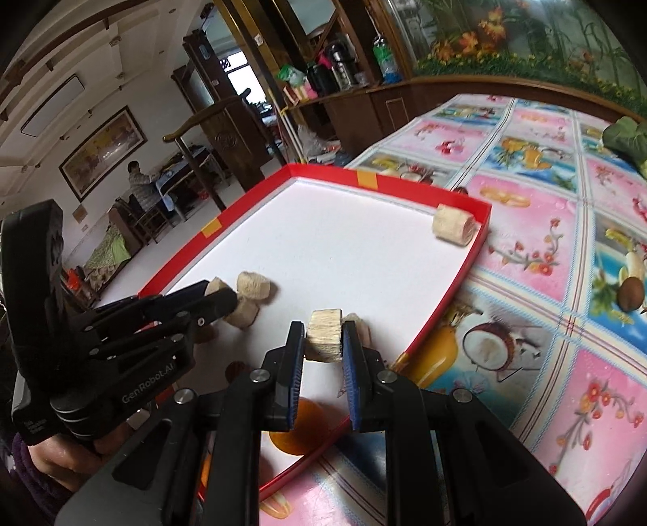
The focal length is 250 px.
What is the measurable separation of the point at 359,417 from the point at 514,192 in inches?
9.61

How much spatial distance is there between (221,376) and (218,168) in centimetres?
401.4

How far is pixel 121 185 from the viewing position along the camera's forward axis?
328.0 cm

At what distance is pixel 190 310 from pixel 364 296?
0.115 meters

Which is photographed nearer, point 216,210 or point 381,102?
point 381,102

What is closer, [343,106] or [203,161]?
[343,106]

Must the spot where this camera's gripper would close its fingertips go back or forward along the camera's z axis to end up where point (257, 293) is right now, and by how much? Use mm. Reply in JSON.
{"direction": "forward", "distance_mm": 54}

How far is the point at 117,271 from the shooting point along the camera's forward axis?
122.55 inches

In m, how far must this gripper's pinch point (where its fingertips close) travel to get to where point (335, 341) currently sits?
0.022

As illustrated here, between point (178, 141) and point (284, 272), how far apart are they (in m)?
1.017

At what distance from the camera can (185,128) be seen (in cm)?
83.6

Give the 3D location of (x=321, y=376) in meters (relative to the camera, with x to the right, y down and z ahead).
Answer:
(0.000, 0.065, 0.139)

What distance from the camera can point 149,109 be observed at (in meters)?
3.160

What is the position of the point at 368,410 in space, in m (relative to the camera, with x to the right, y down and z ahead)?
(0.015, 0.045, 0.067)

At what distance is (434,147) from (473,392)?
0.310 metres

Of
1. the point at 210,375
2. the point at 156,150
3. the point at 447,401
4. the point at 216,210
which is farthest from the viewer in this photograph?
the point at 156,150

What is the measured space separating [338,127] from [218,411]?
5.882ft

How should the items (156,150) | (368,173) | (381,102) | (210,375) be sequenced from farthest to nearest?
1. (156,150)
2. (381,102)
3. (368,173)
4. (210,375)

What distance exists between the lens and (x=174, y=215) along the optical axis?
337.2 centimetres

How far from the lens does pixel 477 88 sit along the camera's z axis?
0.773 metres

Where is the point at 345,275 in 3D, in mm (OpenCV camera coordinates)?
(18, 6, 186)

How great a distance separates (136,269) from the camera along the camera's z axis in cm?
282.6

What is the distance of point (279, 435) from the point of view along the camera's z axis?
10.1cm

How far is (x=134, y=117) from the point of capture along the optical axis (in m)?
3.042

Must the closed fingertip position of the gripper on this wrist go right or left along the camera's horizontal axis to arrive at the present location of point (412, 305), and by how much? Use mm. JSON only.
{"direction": "right", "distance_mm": 57}

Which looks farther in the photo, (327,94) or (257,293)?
(327,94)

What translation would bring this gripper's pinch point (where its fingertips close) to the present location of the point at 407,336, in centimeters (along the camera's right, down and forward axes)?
(5.0, 0.4, 0.7)
